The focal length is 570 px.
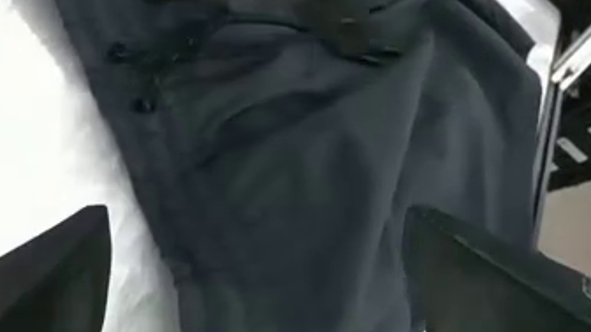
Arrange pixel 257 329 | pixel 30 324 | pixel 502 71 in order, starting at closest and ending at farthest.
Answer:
pixel 30 324
pixel 257 329
pixel 502 71

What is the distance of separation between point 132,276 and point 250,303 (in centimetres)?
6.7

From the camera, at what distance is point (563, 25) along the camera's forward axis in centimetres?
69.9

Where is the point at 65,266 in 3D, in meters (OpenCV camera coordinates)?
(-0.032, 0.014, 0.077)

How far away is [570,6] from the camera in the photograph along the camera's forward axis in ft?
2.313

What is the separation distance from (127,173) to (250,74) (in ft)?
0.301

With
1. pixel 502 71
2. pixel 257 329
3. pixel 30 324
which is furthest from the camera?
pixel 502 71

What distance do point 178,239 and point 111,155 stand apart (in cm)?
6.2

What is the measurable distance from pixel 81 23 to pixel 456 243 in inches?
11.19

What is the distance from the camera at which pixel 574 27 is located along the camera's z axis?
692 mm

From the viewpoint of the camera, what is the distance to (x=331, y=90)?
0.330m

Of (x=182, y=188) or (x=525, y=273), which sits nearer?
(x=525, y=273)

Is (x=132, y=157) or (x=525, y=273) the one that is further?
(x=132, y=157)

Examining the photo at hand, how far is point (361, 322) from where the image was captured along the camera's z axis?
0.924 ft

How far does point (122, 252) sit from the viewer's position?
0.984 ft

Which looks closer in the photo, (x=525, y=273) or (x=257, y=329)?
(x=525, y=273)

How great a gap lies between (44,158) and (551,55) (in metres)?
0.564

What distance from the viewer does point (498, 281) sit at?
8.3cm

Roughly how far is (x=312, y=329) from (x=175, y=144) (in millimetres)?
124

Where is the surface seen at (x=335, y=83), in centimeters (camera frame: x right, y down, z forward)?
(2.1, -4.8, 33.2)

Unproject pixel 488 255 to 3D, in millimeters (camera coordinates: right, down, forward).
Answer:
(27, 13, 87)

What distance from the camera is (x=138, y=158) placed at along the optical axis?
30.6cm

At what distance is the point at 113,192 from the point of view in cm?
30.7
